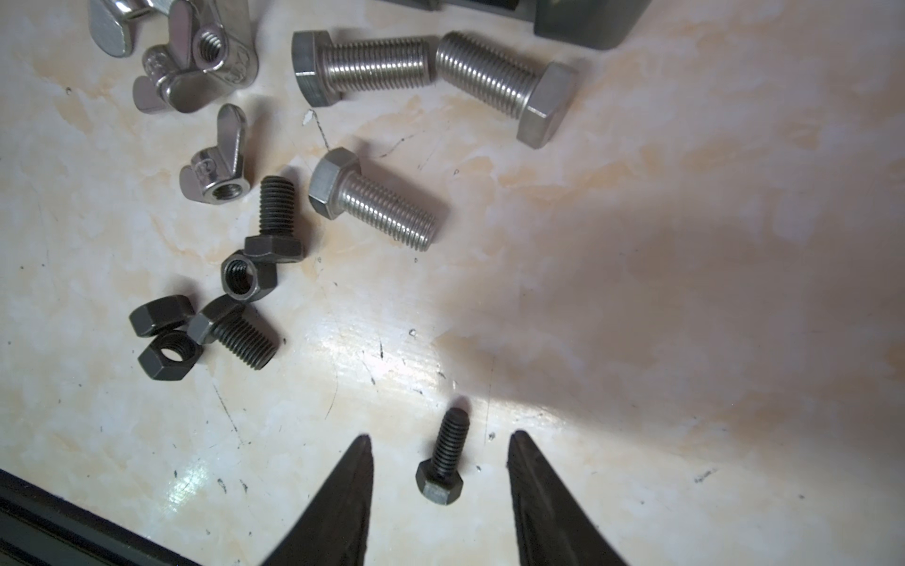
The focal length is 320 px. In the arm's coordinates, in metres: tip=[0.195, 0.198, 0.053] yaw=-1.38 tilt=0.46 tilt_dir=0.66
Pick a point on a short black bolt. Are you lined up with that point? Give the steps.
Short black bolt: at (442, 460)
Where the gripper would land: (468, 392)
Error right in the picture ≈ -0.009 m
Error up in the picture ≈ -0.024 m
Picture right, in the arm's axes = (cos(yaw), sin(yaw)) = (cos(-1.38), sin(-1.38)) = (0.190, -0.982)
Picture up, in the arm's axes = (-sin(yaw), cos(yaw)) = (0.982, 0.190)
Move = error right * picture right + error up * picture up = -0.009 * (0.190, -0.982) + (-0.024) * (0.982, 0.190) = (-0.025, 0.004) m
Goal = tip + move = (0.195, 0.198) + (-0.025, 0.004) = (0.170, 0.202) m
Distance to move = sqrt((-0.025)^2 + 0.004^2) = 0.025 m
Lined up (within 0.02 m)? 0.025 >= 0.02, so no
